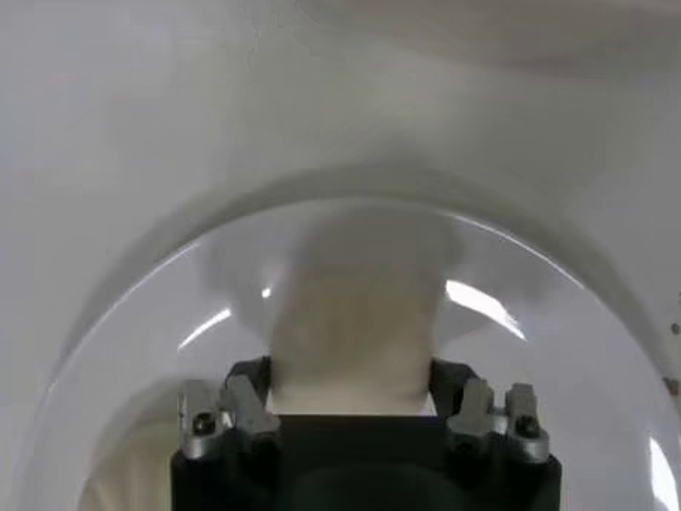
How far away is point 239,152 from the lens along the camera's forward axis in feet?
0.81

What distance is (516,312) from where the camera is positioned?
238 millimetres

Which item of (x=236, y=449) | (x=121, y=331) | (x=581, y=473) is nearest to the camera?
(x=236, y=449)

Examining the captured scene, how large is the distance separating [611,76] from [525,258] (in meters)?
0.11

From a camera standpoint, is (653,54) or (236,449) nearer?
(236,449)

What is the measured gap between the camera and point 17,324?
0.24m

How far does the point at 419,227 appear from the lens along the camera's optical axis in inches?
8.86

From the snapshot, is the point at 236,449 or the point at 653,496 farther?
the point at 653,496

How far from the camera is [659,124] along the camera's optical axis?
0.827 ft

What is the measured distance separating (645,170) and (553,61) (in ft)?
0.24

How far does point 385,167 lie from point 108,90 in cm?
14.7

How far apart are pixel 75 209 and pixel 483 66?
0.22m

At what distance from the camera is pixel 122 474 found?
232 mm

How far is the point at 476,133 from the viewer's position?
24.9 centimetres

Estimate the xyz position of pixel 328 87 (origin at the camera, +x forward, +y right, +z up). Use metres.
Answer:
(0.247, -0.006, 0.085)

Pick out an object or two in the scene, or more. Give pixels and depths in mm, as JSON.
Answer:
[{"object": "plate", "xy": [559, 300], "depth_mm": 230}, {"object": "bun", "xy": [347, 321], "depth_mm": 228}]

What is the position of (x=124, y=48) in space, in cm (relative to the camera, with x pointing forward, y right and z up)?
(24.5, -11.1, 10.6)

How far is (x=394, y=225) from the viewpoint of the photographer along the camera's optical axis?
22.5 cm
